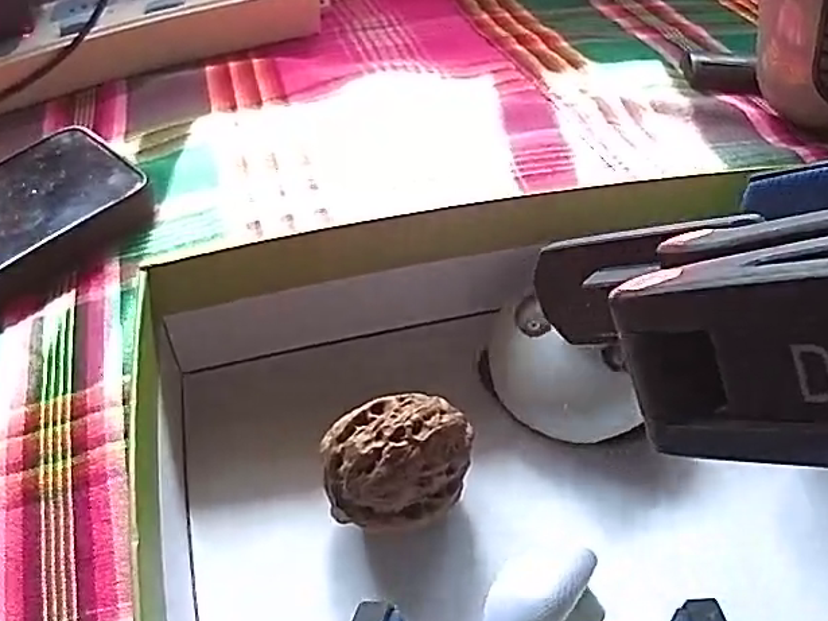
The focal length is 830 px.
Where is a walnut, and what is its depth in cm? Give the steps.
Pixel: (396, 455)
Endpoints: (322, 461), (469, 461)
Apparent size = 469 − 322 = 147 px
Real size ≈ 2.8 cm
Distance = focal length × real size ÷ apparent size = 830 × 2.8 ÷ 147 = 15.8 cm
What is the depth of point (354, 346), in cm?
20.3
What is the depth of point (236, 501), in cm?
17.1
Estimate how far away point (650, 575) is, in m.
0.166
